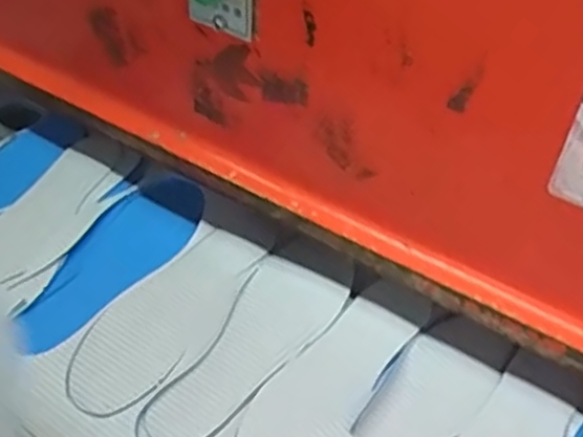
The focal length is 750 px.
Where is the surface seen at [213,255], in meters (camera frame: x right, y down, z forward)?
(-0.075, 0.036, 0.705)

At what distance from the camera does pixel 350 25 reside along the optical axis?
21.48 inches

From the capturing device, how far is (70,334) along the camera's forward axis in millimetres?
637

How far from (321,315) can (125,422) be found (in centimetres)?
19.2

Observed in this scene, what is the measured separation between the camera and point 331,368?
614 millimetres

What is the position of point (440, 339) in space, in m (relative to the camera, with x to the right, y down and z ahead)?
(0.127, 0.105, 0.642)

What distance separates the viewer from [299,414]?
581 millimetres

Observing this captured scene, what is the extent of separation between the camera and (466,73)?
20.01 inches

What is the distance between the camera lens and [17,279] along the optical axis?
66.6 cm

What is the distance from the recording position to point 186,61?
66.3cm

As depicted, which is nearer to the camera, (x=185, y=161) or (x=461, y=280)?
(x=461, y=280)

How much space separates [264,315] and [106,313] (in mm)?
141

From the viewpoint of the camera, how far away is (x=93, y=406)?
0.580 m

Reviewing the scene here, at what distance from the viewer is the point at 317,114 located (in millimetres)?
610

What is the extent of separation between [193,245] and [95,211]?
11.0 cm

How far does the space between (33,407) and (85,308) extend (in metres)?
0.114

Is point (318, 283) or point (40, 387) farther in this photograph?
point (318, 283)

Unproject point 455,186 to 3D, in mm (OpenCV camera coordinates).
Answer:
(121, -22, 573)

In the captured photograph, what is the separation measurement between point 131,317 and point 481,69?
0.351 metres

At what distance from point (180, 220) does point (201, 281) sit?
0.370ft
